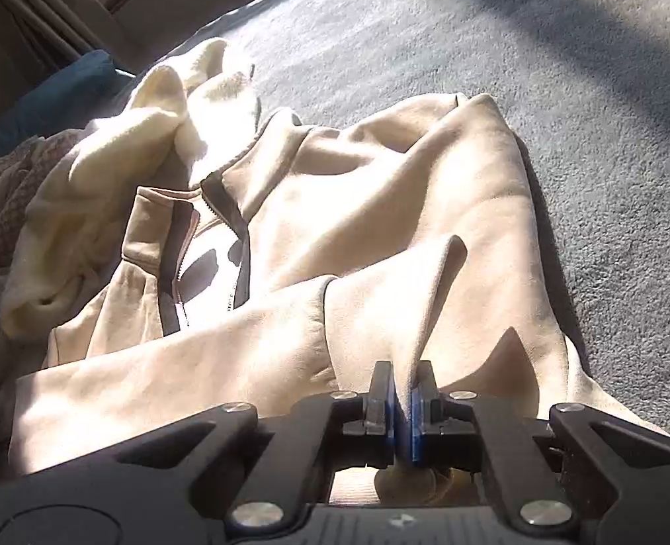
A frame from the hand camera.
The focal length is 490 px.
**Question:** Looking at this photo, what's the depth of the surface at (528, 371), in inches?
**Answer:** Roughly 6.9 inches.

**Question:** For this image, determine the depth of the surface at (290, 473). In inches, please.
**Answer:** Roughly 2.8 inches.

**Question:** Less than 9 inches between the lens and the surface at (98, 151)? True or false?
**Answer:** False.

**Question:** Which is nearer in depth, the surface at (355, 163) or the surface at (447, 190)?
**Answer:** The surface at (447, 190).

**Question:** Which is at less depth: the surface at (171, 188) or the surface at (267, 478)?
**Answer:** The surface at (267, 478).

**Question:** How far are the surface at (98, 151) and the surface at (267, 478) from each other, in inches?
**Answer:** Roughly 20.5 inches.

